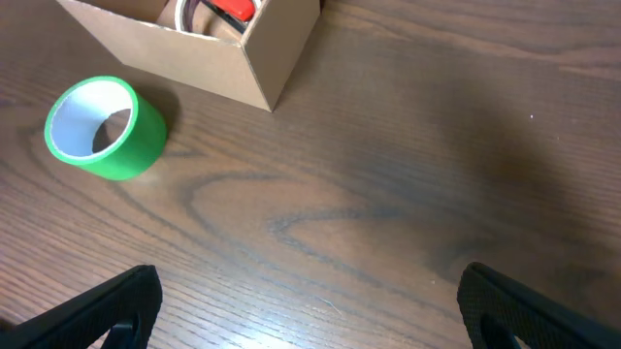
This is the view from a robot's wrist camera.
* **finger-to-green roll near (102, 126) gap:** 33 cm
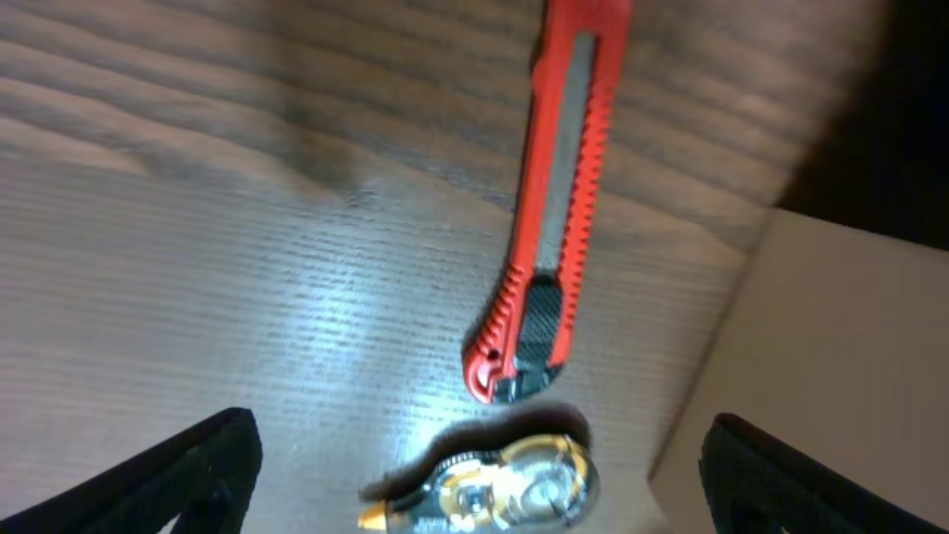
* **finger-to-dispenser near (498, 487) gap:** 11 cm
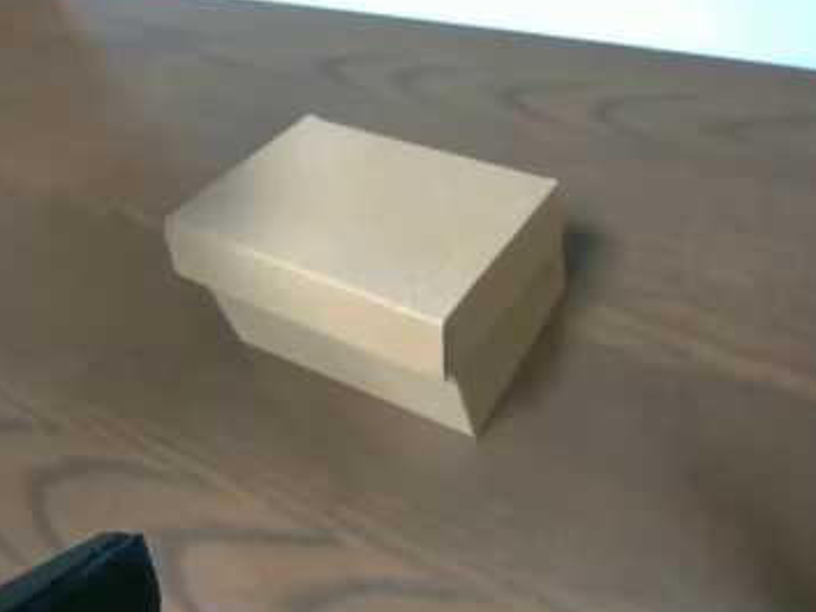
* **finger-to-box near (371, 266) gap:** 32 cm
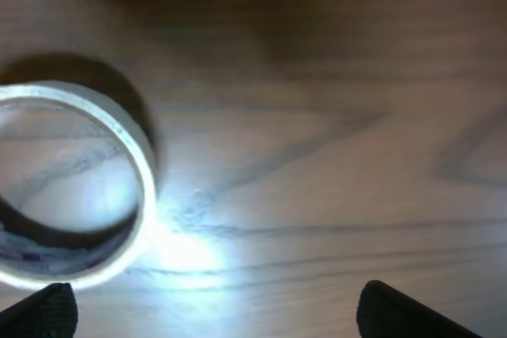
* **finger-to-white tape roll near (11, 249) gap:** 12 cm
